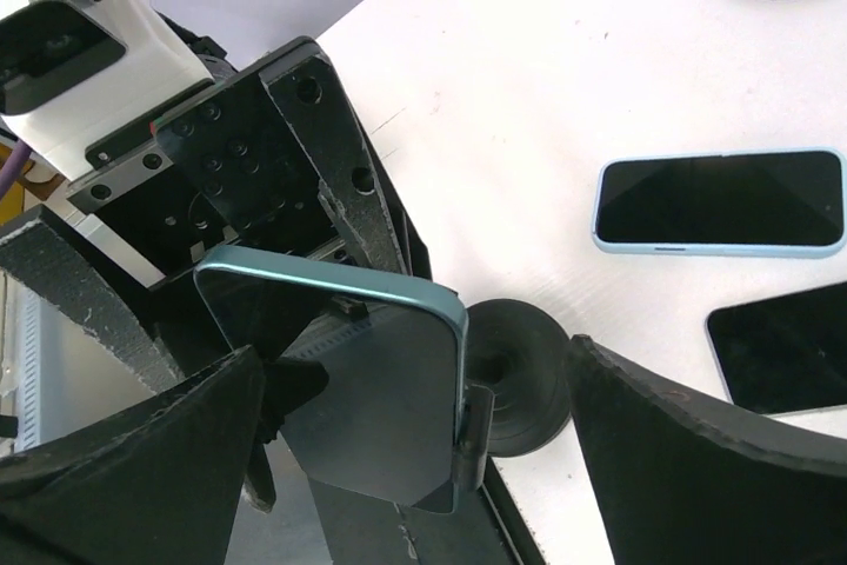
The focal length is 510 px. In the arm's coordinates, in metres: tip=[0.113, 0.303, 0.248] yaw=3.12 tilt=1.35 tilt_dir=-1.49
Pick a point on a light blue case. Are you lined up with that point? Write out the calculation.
Light blue case: at (801, 252)
Going straight down, the gripper lands at: (415, 347)
Gap right in the image ≈ 0.161 m
Gap up in the image ≈ 0.110 m
Image right, in the arm's axes = (cos(yaw), sin(yaw)) = (cos(3.12), sin(3.12)) = (-1.000, 0.022)
Image up, in the arm's axes = (-sin(yaw), cos(yaw)) = (-0.022, -1.000)
Move = gap right * image right + gap up * image up = 0.161 * (-1.000, 0.022) + 0.110 * (-0.022, -1.000) = (-0.163, -0.106) m
Target = tip + move = (0.113, 0.303) + (-0.163, -0.106) = (-0.050, 0.197) m
Distance to move = sqrt((-0.163)^2 + (-0.106)^2) = 0.194 m
Lined up (within 0.02 m)? 0.194 >= 0.02, so no
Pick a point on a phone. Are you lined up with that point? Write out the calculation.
Phone: at (749, 203)
Going straight down, the gripper lands at: (415, 347)
Gap right in the image ≈ 0.142 m
Gap up in the image ≈ 0.151 m
Image right, in the arm's axes = (cos(yaw), sin(yaw)) = (cos(3.12), sin(3.12)) = (-1.000, 0.022)
Image up, in the arm's axes = (-sin(yaw), cos(yaw)) = (-0.022, -1.000)
Move = gap right * image right + gap up * image up = 0.142 * (-1.000, 0.022) + 0.151 * (-0.022, -1.000) = (-0.145, -0.148) m
Target = tip + move = (0.113, 0.303) + (-0.145, -0.148) = (-0.032, 0.155) m
Distance to move = sqrt((-0.145)^2 + (-0.148)^2) = 0.207 m
Lined up (within 0.02 m)? 0.207 >= 0.02, so no
